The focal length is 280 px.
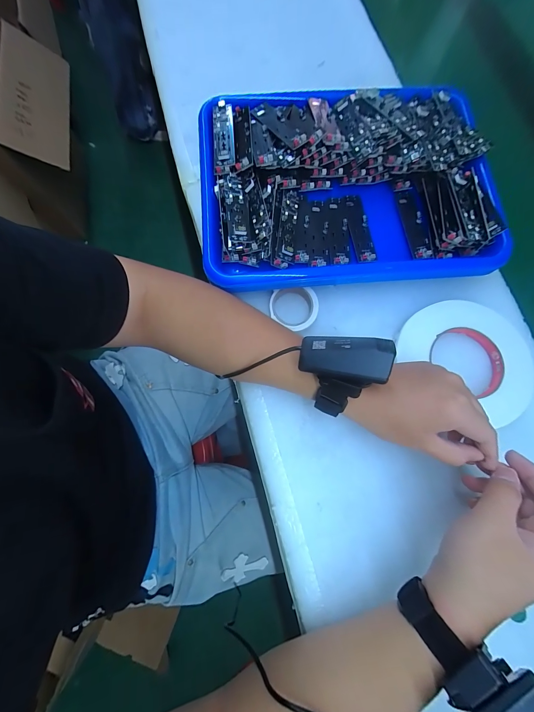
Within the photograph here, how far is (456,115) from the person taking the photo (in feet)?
1.113

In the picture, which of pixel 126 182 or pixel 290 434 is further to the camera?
pixel 126 182

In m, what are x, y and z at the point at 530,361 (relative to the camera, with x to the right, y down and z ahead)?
(0.297, 0.007, 0.320)

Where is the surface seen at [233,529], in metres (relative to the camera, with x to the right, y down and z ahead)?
(-0.055, 0.286, 0.467)

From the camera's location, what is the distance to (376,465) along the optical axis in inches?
11.61

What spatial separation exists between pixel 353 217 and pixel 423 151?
0.097 m

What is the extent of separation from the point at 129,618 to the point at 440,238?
1285 mm

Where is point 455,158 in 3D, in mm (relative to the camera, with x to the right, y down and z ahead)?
(217, -227, 327)

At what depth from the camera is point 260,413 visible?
306 millimetres

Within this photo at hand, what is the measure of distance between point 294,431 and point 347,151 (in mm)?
320

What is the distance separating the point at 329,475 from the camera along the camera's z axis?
0.294 m

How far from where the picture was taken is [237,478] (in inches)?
20.94

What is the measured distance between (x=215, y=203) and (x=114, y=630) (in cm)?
122.7

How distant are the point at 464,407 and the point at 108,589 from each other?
1.608ft

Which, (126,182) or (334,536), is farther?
(126,182)

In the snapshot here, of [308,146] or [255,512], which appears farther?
[255,512]

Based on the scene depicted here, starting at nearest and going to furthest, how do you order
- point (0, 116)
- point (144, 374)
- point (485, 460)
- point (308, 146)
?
point (485, 460)
point (308, 146)
point (144, 374)
point (0, 116)

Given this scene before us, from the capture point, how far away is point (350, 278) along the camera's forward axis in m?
0.304

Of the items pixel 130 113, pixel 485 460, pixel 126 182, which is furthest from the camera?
pixel 126 182

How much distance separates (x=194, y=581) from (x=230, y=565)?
5.9 centimetres

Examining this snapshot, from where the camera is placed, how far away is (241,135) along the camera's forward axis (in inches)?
13.16

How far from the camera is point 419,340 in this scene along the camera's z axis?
315 millimetres

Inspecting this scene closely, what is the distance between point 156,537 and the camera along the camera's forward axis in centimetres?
40.1
